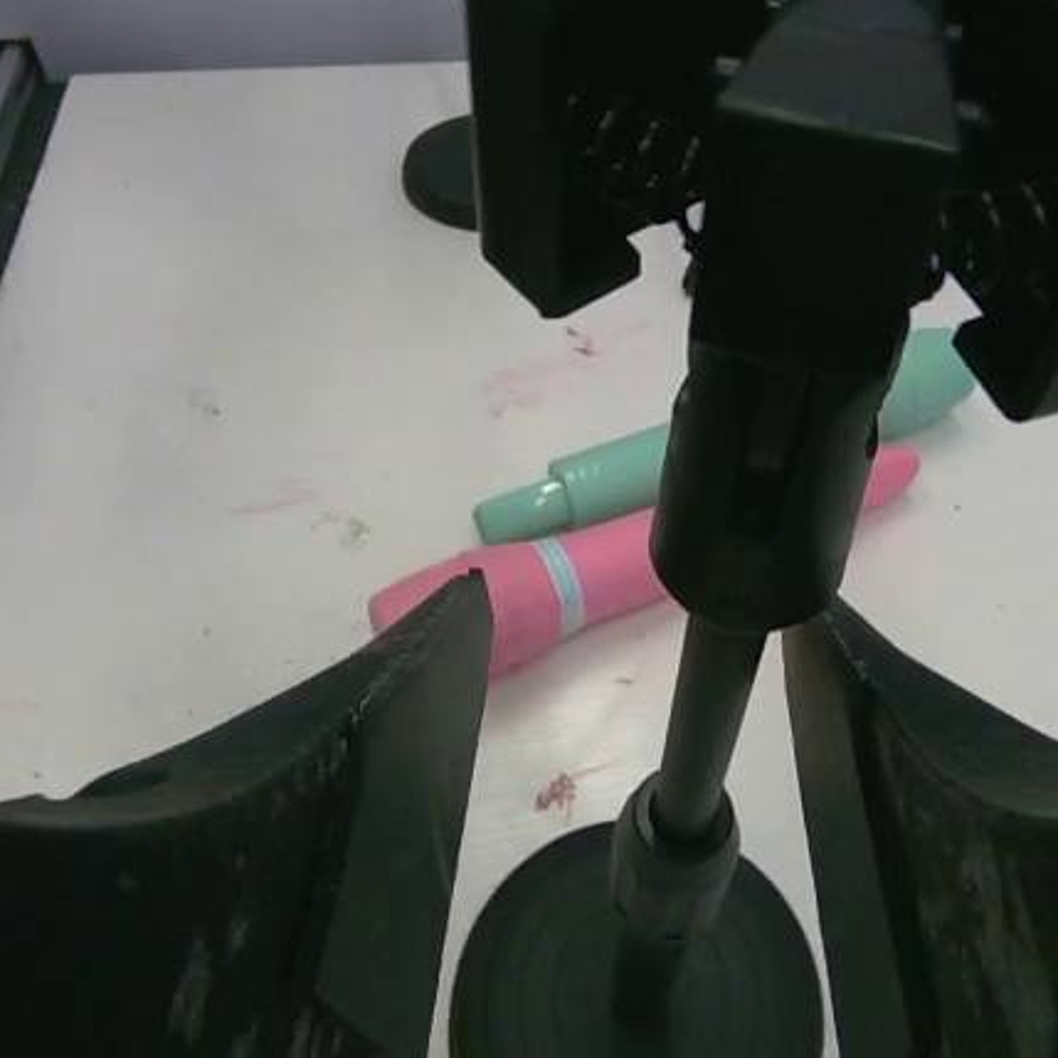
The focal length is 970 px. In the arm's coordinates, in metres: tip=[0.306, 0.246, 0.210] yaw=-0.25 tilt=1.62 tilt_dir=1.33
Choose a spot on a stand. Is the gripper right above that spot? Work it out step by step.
Stand: pixel (795, 220)
Spot straight below the gripper: (581, 965)
Error right in the image ≈ 0.004 m
Error up in the image ≈ -0.034 m (as if seen from straight overhead; perspective puts the point's pixel above the landing spot)
Image right, in the arm's axes = (cos(yaw), sin(yaw)) = (cos(-0.25), sin(-0.25)) = (0.969, -0.247)
Image up, in the arm's axes = (-sin(yaw), cos(yaw)) = (0.247, 0.969)
Move = error right × image right + error up × image up = 0.004 × (0.969, -0.247) + (-0.034) × (0.247, 0.969) = (-0.005, -0.034) m
Goal = tip + move = (0.306, 0.246) + (-0.005, -0.034) = (0.301, 0.212) m
Distance to move = √((-0.005)² + (-0.034)²) = 0.034 m
Lined up (within 0.02 m)? 0.034 ≥ 0.02, so no
